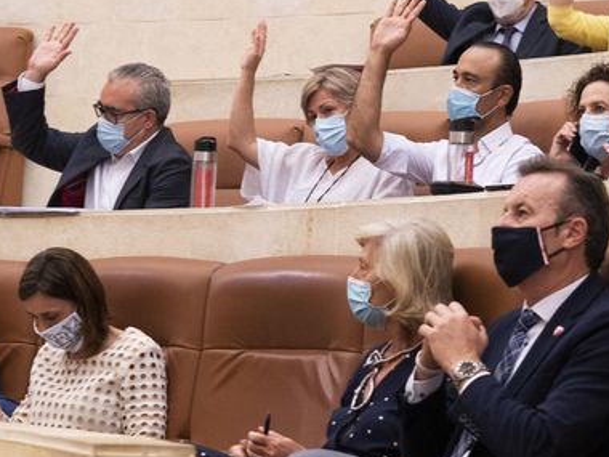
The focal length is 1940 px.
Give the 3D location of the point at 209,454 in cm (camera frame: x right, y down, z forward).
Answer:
(-19, 45, 390)

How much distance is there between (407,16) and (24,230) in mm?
1120

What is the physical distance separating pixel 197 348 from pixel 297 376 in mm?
285

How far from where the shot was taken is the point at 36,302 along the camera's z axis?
4295 mm

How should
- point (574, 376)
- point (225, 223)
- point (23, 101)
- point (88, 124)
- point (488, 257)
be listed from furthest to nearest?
point (88, 124) → point (23, 101) → point (225, 223) → point (488, 257) → point (574, 376)

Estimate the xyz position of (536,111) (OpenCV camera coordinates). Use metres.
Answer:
(0.62, -0.31, 5.18)

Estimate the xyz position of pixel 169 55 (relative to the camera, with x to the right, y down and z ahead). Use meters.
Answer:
(-0.54, -0.69, 7.77)

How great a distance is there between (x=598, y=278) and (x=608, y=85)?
126 cm

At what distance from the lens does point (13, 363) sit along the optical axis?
182 inches

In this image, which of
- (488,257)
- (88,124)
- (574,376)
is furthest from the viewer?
(88,124)

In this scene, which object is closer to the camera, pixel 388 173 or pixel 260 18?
pixel 388 173

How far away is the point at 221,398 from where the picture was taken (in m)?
4.16

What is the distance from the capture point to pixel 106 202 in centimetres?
527

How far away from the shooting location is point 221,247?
4.64 m

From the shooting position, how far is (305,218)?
14.7 feet

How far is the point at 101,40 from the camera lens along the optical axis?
7.84 metres

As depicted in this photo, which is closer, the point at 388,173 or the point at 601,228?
the point at 601,228

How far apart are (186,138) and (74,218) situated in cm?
101

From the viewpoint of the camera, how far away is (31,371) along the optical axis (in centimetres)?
448

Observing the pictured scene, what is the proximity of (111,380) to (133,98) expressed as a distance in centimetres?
119

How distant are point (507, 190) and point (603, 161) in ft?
1.78

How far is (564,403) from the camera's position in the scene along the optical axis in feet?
10.0

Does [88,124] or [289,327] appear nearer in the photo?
[289,327]
